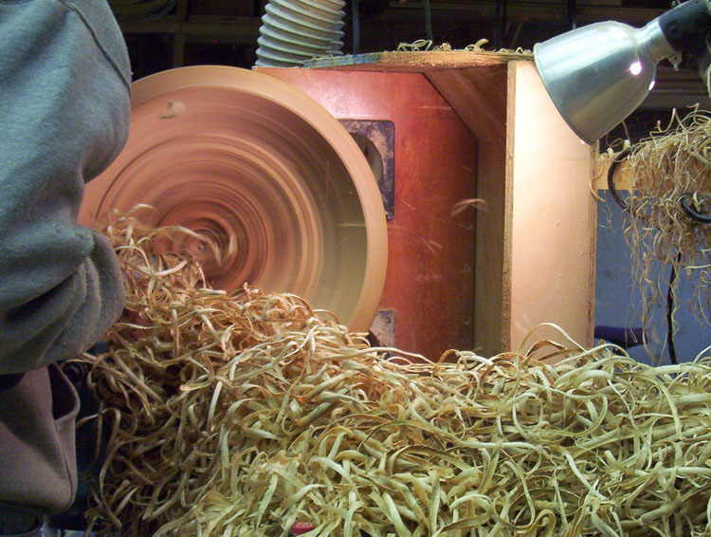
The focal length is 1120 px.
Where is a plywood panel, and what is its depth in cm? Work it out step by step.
Location: (418, 199)
Edge pixels: (381, 74), (458, 347)
Size in the image = √((458 - 381)² + (347 - 74)²) = 284 px
Actual size ≈ 50.3 cm
Distance = focal length × actual size / size in the image = 1120 × 50.3 / 284 = 198.4 cm
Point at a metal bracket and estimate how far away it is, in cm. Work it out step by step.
Location: (377, 155)
Edge pixels: (367, 120), (394, 214)
Size in the image = √((394 - 367)² + (214 - 120)²) = 98 px
Actual size ≈ 17.4 cm
Distance = focal length × actual size / size in the image = 1120 × 17.4 / 98 = 198.9 cm
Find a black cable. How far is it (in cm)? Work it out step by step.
Location: (671, 311)
Edge pixels: (670, 361), (678, 253)
Size in the image = √((678 - 670)² + (361 - 253)²) = 108 px
Actual size ≈ 15.9 cm
Distance = focal length × actual size / size in the image = 1120 × 15.9 / 108 = 164.9 cm
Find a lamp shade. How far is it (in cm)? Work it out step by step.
Location: (600, 73)
Edge pixels: (553, 100), (664, 36)
Size in the image = √((664 - 553)² + (100 - 36)²) = 128 px
Actual size ≈ 15.7 cm
Distance = focal length × actual size / size in the image = 1120 × 15.7 / 128 = 137.4 cm
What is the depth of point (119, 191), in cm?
171.2
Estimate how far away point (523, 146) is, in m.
1.726
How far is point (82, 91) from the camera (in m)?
1.205
